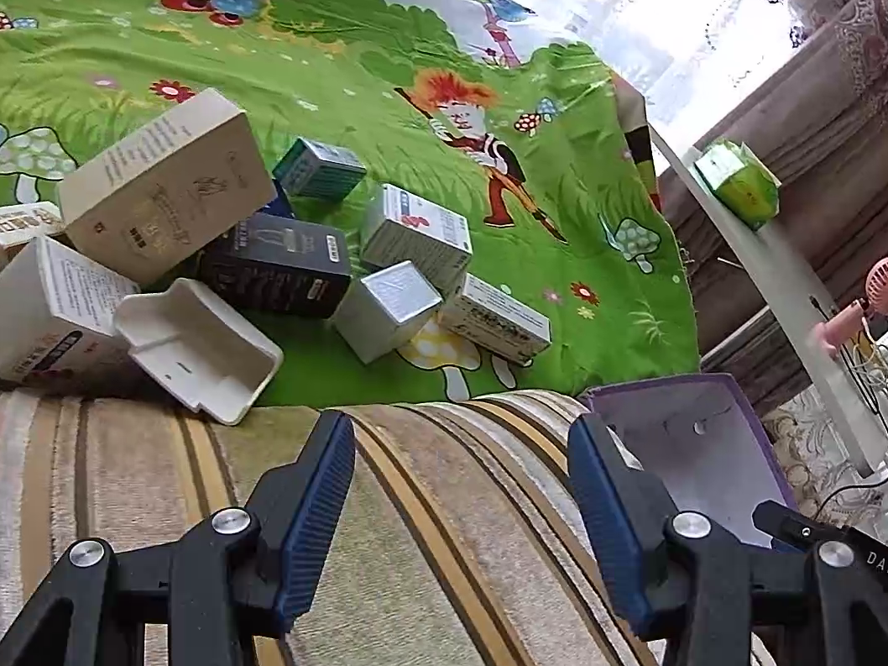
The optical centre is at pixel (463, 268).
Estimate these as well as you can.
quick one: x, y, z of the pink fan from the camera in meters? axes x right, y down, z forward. (0.621, -0.003, 0.560)
